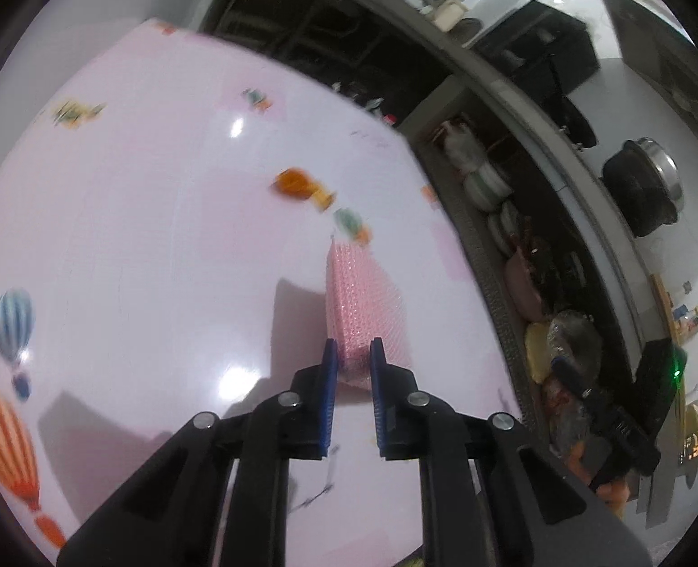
Depth check: is pixel column 469, row 213 in front of pixel column 355, row 405 from the camera's point of view? (yes/no) no
Determine whether pixel column 357, row 391 is positioned at a distance of less than 30 cm from the camera. (yes/no) yes
How much distance separates the camera from pixel column 405, row 498 (centimetres)? Round it. It's 16 cm away.
Is pixel column 441, row 440 nearer to the camera than pixel column 238, row 138, or the other way round? Pixel column 441, row 440 is nearer.
Check whether the distance from the camera to pixel column 292, row 261 exceeds 29 cm. (yes/no) no
need distance pixel column 357, row 391 to pixel column 292, row 261
In centimetres, please. Round it. Straight line: 11 cm.
